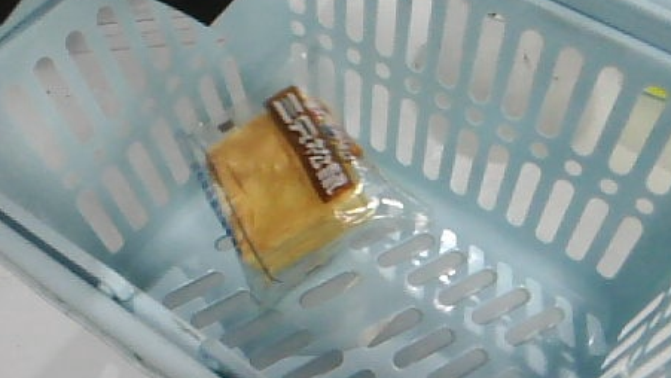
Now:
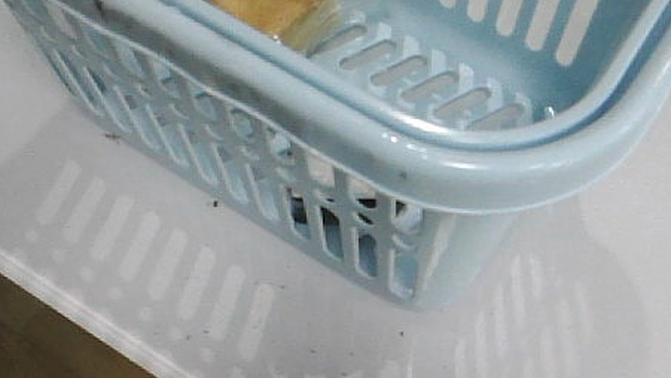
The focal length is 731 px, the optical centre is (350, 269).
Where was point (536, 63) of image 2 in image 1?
[577, 270]
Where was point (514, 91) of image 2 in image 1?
[554, 294]
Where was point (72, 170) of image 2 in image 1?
[110, 373]
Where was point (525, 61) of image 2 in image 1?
[566, 267]
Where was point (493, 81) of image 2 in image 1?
[532, 282]
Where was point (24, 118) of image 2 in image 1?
[65, 315]
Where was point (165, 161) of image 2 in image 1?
hidden
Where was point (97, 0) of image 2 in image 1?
[136, 354]
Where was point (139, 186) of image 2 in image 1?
out of view
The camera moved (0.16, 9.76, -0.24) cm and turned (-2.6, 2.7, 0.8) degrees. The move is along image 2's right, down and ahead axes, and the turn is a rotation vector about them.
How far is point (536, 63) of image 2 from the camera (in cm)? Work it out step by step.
Same point in image 1: (577, 270)
Lens distortion: small
Corrected for the turn = (577, 270) rotated by (2.6, -2.7, -0.8) degrees = (540, 234)
Disparity in y = 234 − 63 = 171 px
Pixels from centre = 234 − 269 = -35 px
Depth = (focal length × move down − pixels from centre × move ahead) ÷ disparity = (731 × 9.76 − (-35) × (-0.24)) ÷ 171 = (7134.56 − 8.4) ÷ 171 = 7126.16 ÷ 171 = 41.7 cm
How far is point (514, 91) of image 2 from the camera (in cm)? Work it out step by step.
Same point in image 1: (554, 294)
Lens distortion: small
Corrected for the turn = (554, 294) rotated by (2.6, -2.7, -0.8) degrees = (517, 258)
Disparity in y = 258 − 91 = 167 px
Pixels from centre = 258 − 269 = -11 px
Depth = (focal length × move down − pixels from centre × move ahead) ÷ disparity = (731 × 9.76 − (-11) × (-0.24)) ÷ 167 = (7134.56 − 2.64) ÷ 167 = 7131.92 ÷ 167 = 42.7 cm
